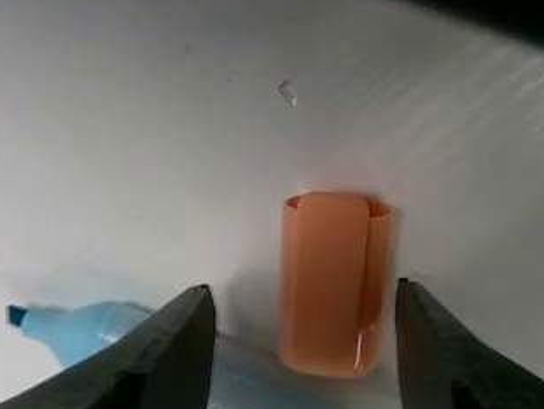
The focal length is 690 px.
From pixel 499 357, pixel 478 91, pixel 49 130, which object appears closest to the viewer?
pixel 499 357

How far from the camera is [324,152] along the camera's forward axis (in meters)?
0.152

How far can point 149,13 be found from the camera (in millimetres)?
151

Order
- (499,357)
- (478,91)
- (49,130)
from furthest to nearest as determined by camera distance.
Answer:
(49,130) → (478,91) → (499,357)

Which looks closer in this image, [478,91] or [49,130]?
[478,91]

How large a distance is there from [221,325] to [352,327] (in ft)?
0.122

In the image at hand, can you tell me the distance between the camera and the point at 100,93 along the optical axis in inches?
6.26

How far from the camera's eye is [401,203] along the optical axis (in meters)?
0.151

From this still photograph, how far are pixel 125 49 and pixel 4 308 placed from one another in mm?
75

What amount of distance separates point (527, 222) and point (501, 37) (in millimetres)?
40

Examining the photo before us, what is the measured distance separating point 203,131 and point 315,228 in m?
0.035

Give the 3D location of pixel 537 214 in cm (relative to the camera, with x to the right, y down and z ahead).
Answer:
(5.8, 0.2, 14.6)

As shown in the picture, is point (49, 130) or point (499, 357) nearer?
point (499, 357)

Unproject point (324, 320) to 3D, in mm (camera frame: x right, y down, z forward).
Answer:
(11, 25, 146)

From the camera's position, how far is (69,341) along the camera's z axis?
167 mm

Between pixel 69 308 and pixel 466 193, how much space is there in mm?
101

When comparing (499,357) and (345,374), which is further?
(345,374)

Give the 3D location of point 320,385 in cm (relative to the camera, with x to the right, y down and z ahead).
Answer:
(1.1, 4.2, 16.0)

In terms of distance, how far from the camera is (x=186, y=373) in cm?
12.2

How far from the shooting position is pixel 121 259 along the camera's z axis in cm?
17.0

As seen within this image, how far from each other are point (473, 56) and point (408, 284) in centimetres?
5.0

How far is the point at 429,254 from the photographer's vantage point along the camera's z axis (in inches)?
6.03

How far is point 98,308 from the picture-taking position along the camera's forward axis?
0.549ft
